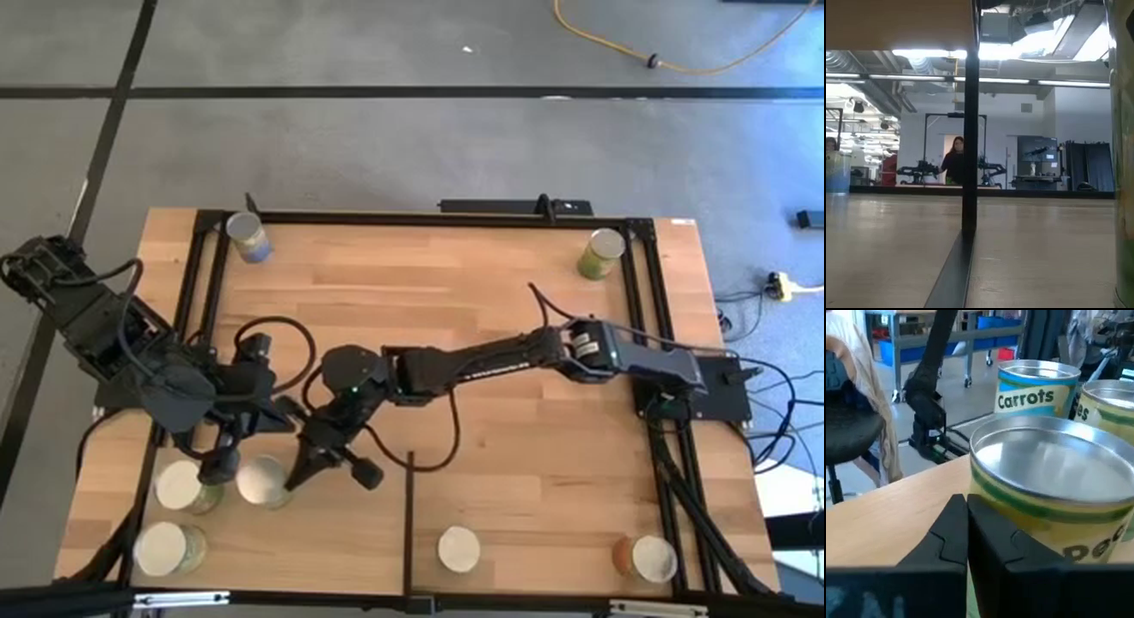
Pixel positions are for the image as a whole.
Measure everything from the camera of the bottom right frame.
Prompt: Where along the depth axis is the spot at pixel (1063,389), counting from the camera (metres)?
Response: 0.224 m.

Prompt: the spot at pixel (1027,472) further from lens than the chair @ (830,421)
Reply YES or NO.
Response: NO.

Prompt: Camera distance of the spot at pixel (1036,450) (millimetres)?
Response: 122 mm.

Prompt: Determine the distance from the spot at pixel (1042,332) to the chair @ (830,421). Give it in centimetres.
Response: 90.5 cm.

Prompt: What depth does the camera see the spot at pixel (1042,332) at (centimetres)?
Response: 31.0 cm.

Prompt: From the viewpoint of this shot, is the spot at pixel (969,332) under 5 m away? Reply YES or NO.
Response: YES.

